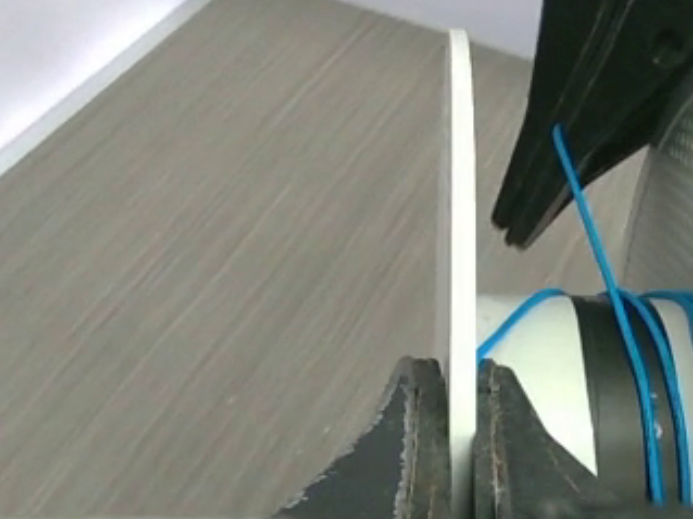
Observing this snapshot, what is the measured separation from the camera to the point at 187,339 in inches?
22.76

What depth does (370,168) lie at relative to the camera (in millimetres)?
681

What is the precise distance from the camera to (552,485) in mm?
87

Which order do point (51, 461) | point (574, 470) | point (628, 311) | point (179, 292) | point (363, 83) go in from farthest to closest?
point (363, 83) > point (179, 292) > point (51, 461) > point (628, 311) > point (574, 470)

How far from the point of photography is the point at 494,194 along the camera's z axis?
2.156 feet

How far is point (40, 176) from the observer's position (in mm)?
688

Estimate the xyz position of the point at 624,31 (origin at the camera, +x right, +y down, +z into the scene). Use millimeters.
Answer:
(67, -55, 200)

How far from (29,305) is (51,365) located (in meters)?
0.056

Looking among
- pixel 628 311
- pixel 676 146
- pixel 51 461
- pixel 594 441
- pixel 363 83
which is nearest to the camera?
pixel 594 441

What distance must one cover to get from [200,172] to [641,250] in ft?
1.606

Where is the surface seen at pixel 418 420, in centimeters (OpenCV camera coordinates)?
(1.0, 2.1, 11.1)

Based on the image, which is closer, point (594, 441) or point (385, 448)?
point (385, 448)

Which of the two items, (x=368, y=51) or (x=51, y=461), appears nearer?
(x=51, y=461)

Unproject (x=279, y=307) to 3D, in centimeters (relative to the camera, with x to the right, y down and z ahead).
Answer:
(-4.4, 3.3, 59.3)

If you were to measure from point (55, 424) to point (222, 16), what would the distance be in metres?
0.440

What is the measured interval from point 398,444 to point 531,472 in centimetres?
1.8

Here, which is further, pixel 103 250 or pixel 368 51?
pixel 368 51

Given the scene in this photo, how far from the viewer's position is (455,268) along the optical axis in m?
0.119

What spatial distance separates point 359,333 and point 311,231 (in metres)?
0.100

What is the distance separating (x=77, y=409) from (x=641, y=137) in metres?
0.415

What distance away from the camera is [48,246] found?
639 millimetres

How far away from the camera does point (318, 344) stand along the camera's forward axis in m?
0.570

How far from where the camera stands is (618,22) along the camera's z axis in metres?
0.202
